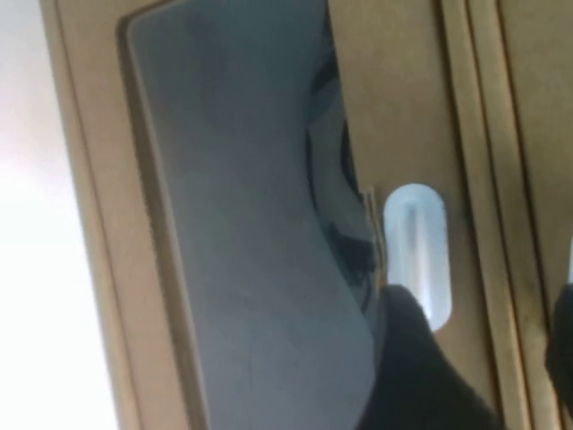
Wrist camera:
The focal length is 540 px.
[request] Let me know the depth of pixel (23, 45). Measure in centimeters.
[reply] It's about 20 centimeters away.
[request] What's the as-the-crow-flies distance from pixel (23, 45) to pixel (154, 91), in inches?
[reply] Best guess: 2 inches.
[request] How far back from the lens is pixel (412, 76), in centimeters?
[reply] Estimated at 14 centimeters.
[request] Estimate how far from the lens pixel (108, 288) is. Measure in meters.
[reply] Around 0.20 meters.
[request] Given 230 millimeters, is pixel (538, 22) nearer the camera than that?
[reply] Yes
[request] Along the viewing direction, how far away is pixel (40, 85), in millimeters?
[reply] The camera is 201 millimeters from pixel (40, 85).
